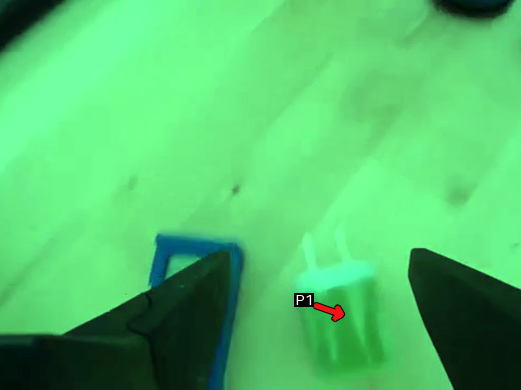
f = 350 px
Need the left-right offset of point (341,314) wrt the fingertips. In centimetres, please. right 0.9
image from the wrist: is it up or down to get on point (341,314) down
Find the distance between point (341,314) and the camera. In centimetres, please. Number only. 12.0
